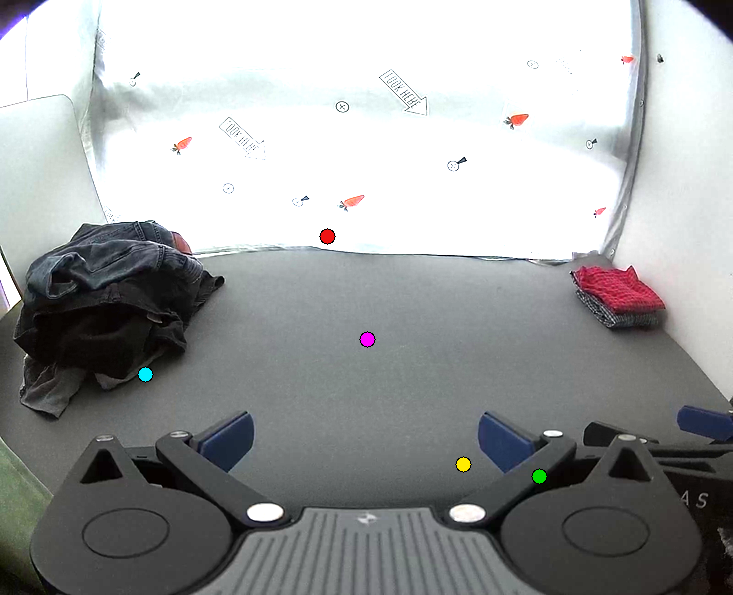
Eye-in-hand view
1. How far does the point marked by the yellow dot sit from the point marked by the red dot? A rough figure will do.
roughly 69 cm
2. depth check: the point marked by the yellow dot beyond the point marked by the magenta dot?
no
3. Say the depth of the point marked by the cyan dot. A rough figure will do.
roughly 50 cm
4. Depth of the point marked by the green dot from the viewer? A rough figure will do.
roughly 7 cm
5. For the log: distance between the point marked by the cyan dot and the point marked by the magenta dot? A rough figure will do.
roughly 41 cm
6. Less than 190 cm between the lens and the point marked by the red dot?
yes
